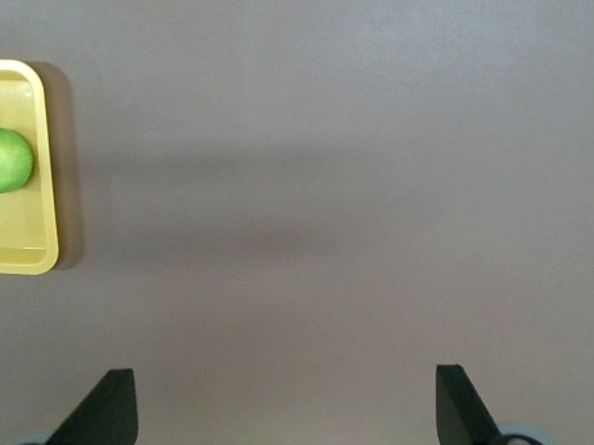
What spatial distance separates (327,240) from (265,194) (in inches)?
3.73

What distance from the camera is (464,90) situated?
1.848 ft

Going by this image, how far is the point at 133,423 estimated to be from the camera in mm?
154

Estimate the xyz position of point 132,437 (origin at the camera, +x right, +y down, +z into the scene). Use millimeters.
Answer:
(-47, 62, 152)

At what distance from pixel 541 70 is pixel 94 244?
58.4 cm

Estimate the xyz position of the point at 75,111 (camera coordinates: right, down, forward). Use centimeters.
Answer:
(-26.9, -13.6, 62.5)

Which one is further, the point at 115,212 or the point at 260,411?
the point at 260,411

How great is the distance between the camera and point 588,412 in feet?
2.14

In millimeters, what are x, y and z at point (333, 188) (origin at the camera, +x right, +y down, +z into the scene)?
(45, -41, 613)

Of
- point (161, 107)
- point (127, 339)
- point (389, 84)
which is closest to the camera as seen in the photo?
point (389, 84)

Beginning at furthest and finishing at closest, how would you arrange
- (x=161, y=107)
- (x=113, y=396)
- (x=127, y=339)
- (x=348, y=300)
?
(x=127, y=339) → (x=348, y=300) → (x=161, y=107) → (x=113, y=396)

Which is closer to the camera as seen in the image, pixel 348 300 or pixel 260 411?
pixel 348 300

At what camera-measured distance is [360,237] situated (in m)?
0.63

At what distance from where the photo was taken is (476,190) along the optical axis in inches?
23.34

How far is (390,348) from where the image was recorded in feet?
2.17

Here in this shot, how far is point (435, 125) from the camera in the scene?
0.58 metres

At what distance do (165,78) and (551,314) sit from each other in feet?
1.81

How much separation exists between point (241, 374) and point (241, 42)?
426 mm

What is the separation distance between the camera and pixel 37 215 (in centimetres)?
66.5

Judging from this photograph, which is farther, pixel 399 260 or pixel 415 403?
pixel 415 403

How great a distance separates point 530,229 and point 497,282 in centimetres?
7.6

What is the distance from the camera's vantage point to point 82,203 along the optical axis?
657mm

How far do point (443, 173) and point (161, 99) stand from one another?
1.137 ft
